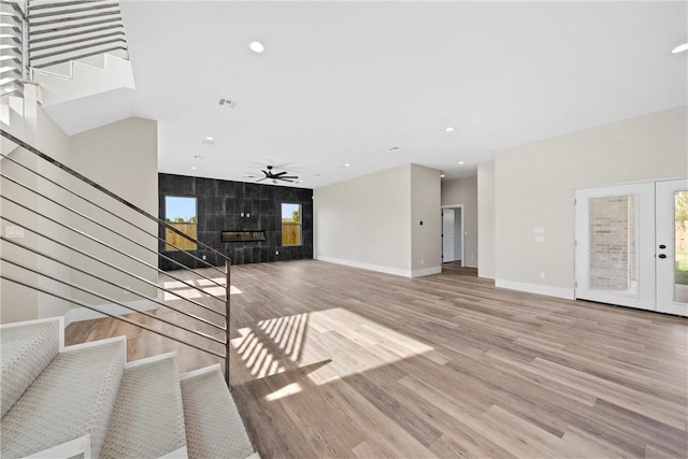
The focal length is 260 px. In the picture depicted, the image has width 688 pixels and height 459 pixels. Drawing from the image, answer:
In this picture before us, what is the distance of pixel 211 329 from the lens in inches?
130

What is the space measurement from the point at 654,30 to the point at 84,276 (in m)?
6.97

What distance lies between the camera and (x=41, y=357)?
4.78 ft

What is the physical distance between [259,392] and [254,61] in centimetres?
309

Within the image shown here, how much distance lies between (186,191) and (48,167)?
18.6ft

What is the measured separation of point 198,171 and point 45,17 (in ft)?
17.7

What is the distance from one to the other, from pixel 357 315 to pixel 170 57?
3746 millimetres

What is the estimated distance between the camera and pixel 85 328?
10.7ft

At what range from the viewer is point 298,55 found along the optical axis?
2596 millimetres

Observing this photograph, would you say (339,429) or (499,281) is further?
(499,281)

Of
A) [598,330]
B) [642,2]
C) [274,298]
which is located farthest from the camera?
[274,298]

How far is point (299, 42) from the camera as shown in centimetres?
242

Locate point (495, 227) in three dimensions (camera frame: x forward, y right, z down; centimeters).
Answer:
(607, 352, -5)

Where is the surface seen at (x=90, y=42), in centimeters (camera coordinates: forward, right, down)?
(281, -273, -202)

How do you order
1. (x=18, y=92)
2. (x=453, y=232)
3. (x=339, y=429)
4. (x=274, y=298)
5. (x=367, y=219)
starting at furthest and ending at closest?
(x=453, y=232) → (x=367, y=219) → (x=274, y=298) → (x=18, y=92) → (x=339, y=429)

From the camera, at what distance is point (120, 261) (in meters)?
3.78

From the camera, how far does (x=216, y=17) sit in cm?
215

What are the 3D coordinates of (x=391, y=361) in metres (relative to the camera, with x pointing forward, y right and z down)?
(2.46, 0.45, 1.25)

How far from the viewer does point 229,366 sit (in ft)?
7.22

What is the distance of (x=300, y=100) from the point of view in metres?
3.52

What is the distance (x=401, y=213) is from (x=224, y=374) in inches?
226

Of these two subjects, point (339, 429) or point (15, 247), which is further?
point (15, 247)

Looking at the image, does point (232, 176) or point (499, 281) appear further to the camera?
point (232, 176)
